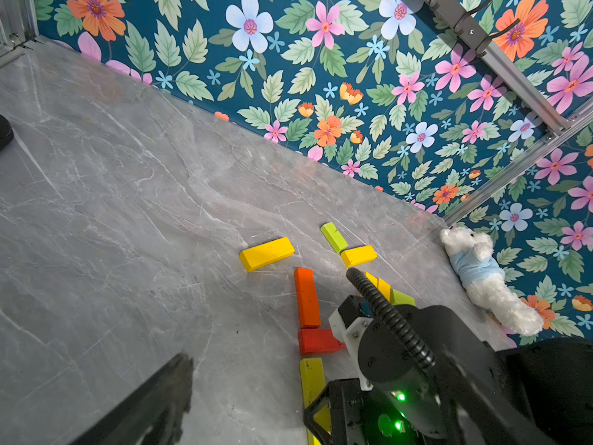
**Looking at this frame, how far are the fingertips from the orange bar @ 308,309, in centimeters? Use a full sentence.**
Measured at the fingertips, my distance to the orange bar @ 308,309 is 29.2 cm.

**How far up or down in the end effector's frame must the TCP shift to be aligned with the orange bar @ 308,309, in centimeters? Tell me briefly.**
It's 19.1 cm down.

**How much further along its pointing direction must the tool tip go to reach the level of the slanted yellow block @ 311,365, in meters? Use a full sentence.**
The axial distance from the jaws to the slanted yellow block @ 311,365 is 0.153 m.

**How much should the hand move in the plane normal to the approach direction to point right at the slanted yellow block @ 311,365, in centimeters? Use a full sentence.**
It's 0.8 cm to the left and 21.7 cm down in the gripper's frame.

